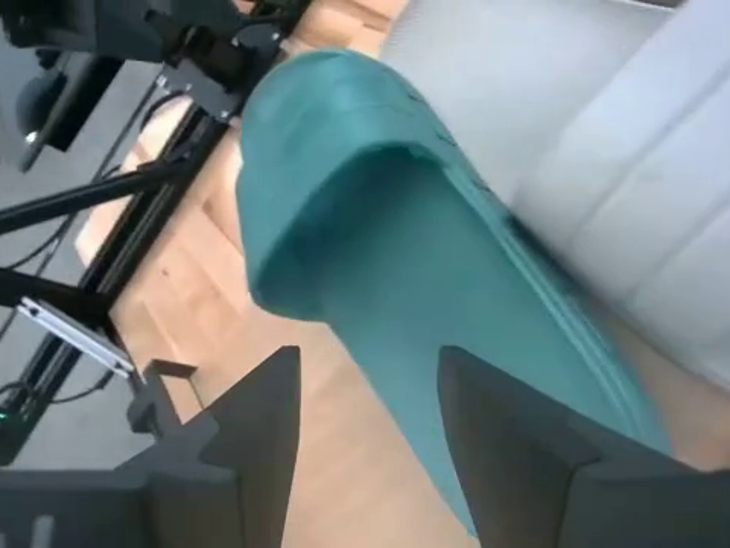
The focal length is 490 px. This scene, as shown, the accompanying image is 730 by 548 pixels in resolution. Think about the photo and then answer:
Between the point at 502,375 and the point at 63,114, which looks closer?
the point at 502,375

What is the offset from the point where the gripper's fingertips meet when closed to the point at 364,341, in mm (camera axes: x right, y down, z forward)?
(-4, 10, 106)

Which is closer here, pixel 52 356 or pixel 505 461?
pixel 505 461

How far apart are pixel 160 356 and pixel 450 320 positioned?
47.5 centimetres

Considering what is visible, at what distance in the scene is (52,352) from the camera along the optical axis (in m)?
0.681

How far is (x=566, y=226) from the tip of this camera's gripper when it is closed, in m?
0.092

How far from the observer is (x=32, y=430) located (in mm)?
697

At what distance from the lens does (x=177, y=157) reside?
615 millimetres

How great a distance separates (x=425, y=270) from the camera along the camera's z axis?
203mm

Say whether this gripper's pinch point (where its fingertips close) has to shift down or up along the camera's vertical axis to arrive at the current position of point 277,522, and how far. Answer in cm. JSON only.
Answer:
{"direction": "down", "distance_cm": 2.1}

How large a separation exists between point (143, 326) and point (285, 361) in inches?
22.88

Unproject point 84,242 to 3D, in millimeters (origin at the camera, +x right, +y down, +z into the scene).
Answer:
(-432, -48, 734)

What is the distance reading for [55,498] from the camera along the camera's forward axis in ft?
0.110

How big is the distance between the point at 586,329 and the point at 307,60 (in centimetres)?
16.6

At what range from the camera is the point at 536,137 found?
0.673 feet

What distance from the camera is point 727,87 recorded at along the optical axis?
145 millimetres

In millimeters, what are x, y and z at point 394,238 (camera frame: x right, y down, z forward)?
(12, -15, 206)

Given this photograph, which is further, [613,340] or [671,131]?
[613,340]

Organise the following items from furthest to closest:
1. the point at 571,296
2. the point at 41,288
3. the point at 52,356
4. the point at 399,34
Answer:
the point at 52,356
the point at 41,288
the point at 399,34
the point at 571,296

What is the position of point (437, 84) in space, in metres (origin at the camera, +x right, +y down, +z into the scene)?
(0.034, -0.089, 0.238)

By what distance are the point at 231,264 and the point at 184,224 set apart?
11.7 centimetres

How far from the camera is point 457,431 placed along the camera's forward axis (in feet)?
0.310

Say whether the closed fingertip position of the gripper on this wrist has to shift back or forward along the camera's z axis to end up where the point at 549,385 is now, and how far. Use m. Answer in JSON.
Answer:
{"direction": "forward", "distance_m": 0.066}

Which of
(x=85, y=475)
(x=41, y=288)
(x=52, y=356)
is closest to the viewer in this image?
(x=85, y=475)

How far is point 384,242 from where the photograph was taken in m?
0.209

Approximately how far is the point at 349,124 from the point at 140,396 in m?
0.500

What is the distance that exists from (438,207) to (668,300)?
0.270 ft
